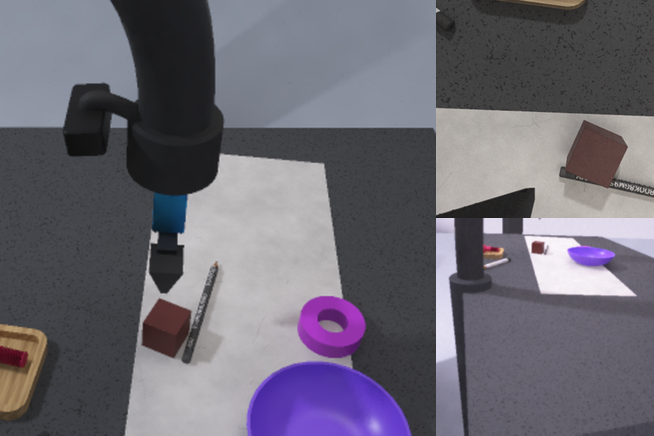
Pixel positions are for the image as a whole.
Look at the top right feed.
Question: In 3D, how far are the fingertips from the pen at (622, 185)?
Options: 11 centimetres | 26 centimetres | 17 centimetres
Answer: 11 centimetres

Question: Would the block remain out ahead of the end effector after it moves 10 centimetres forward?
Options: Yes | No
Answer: No

